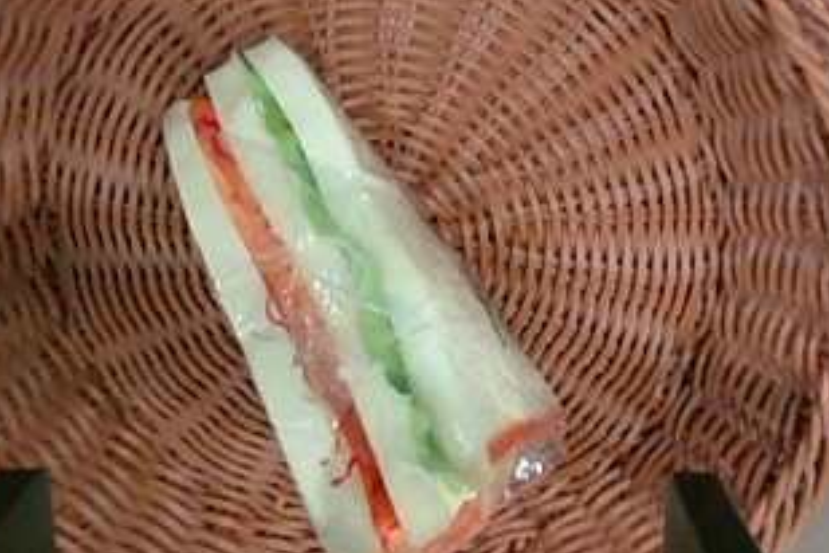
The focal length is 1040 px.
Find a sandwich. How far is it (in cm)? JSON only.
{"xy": [411, 409], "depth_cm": 23.8}
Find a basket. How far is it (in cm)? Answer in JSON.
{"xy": [554, 4], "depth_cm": 31.1}
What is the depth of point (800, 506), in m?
0.294
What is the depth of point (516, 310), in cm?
33.1
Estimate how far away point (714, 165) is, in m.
0.318
